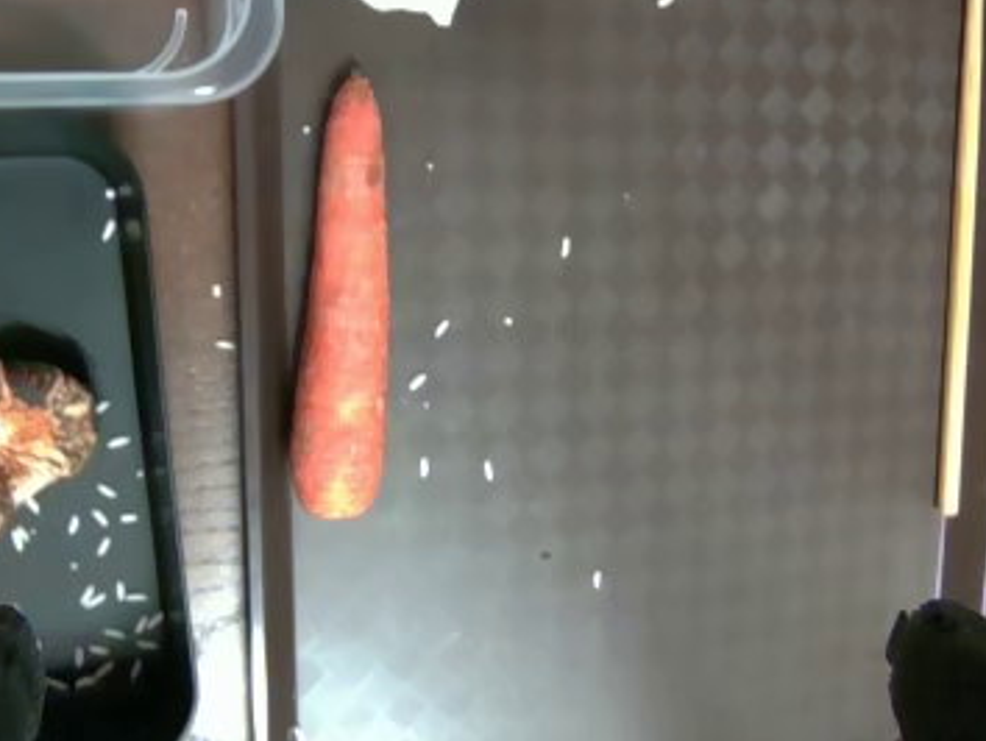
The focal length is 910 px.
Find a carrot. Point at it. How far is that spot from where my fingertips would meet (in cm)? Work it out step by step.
Where the fingertips would meet: pixel (465, 654), depth ≈ 9.5 cm
Carrot: pixel (341, 391), depth ≈ 27.5 cm
Forward = object depth - fingertip depth = 27.5 - 9.5 = 18.0 cm
Right of the fingertips ≈ -4.0 cm
Down from the fingertips ≈ -1.6 cm
Straight-line distance = √(forward² + right² + down²) = √(18.0² + (-4.0)² + (-1.6)²) = 18.5 cm
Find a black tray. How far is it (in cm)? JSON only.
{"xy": [569, 647], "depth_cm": 33.5}
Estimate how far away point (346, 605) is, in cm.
30.7
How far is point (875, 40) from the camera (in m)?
0.343
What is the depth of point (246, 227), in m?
0.280
